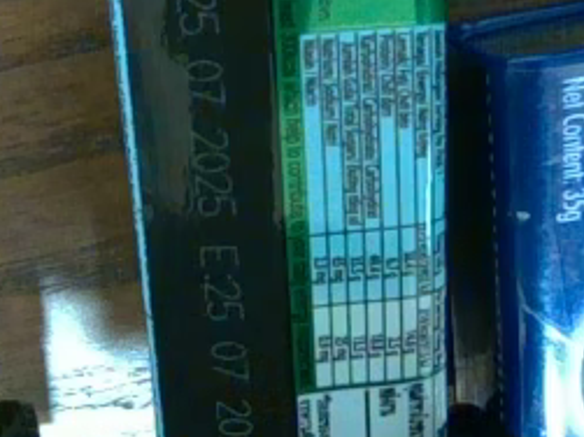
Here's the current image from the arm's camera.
Estimate the distance between the camera and the spot at pixel <564, 177>. 0.073 m
how about the spot at pixel <312, 310>, is it farther than 0.05 m from the camera yes
If you measured straight from the spot at pixel <552, 398> to the spot at pixel <466, 22> with a ruler, what would you get? 0.042 m
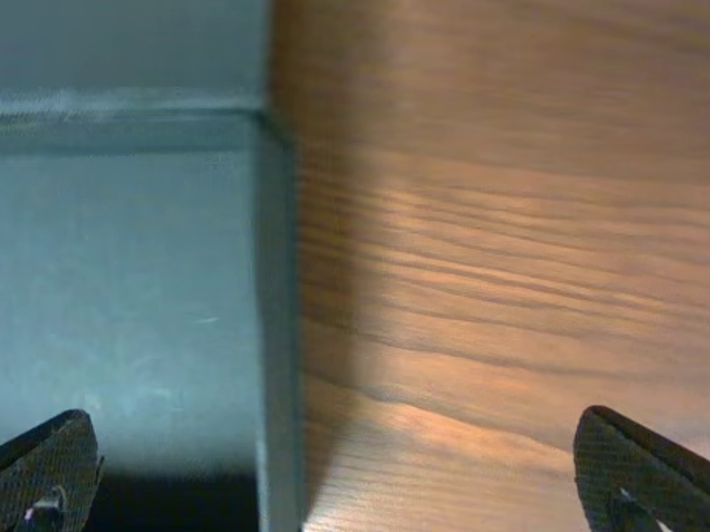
Estimate the distance between the camera and the spot at pixel <150, 407>. 0.225 m
how about the spot at pixel <458, 381>, is it farther than 0.1 m from the camera yes
If you measured straight from the spot at pixel <659, 506> to the spot at pixel <150, 407> with a ruler, what would you get? 0.209 m
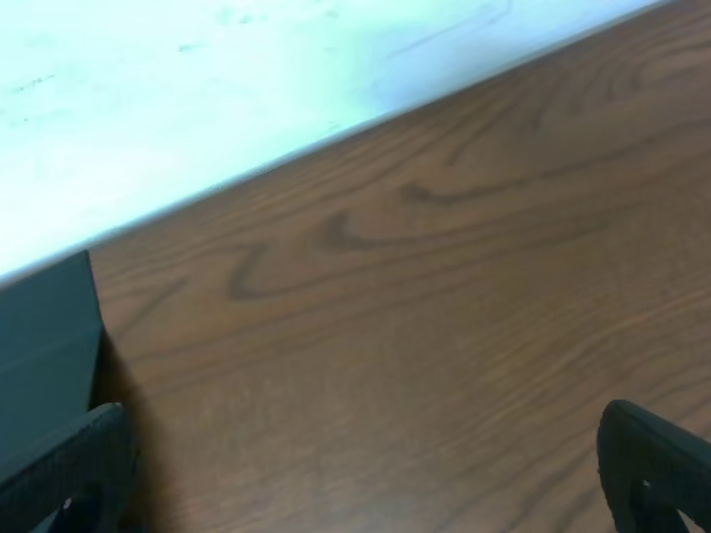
Estimate the distance between the camera and the spot at pixel <246, 70>. 0.352 m
how about the spot at pixel <418, 388>, is it farther than 0.59 m from the camera no
If you measured straight from the spot at pixel <49, 452> to the spot at pixel <680, 434> with a ruler, what would you get? 0.099 m
